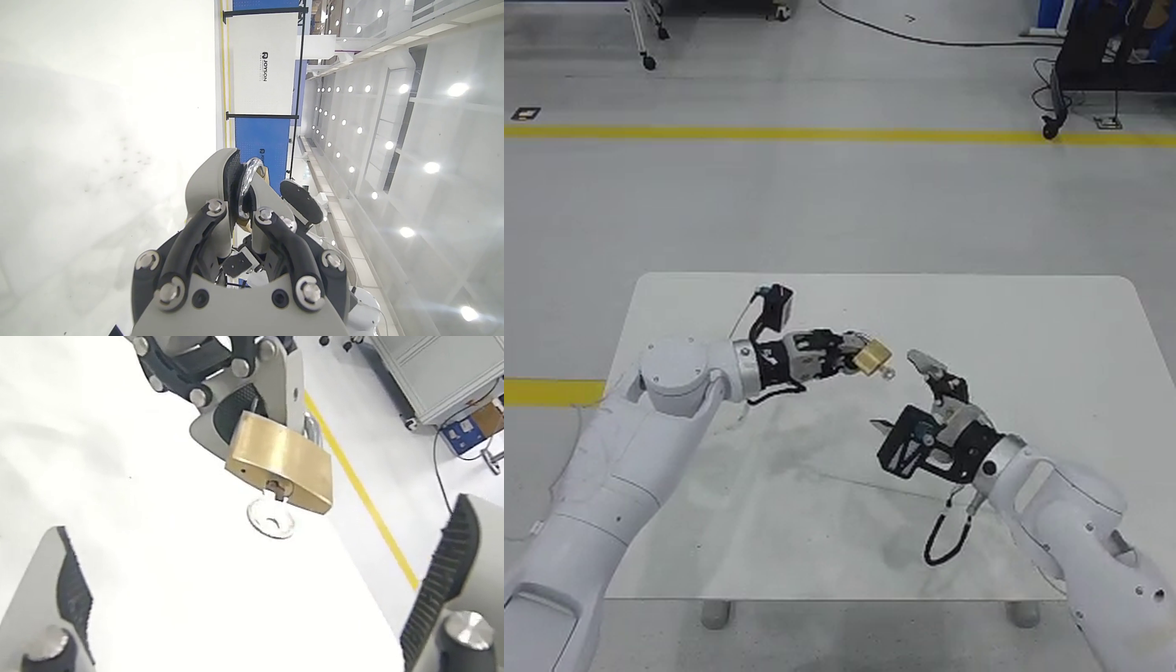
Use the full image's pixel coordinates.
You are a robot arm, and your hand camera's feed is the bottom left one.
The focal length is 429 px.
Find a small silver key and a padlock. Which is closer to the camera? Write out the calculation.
Small silver key: pixel (274, 517), depth ~ 47.8 cm
Padlock: pixel (282, 471), depth ~ 16.8 cm
Depths: 16.8 < 47.8
Answer: padlock
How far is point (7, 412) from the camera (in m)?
0.334
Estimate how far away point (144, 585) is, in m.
0.341
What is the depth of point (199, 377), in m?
0.193
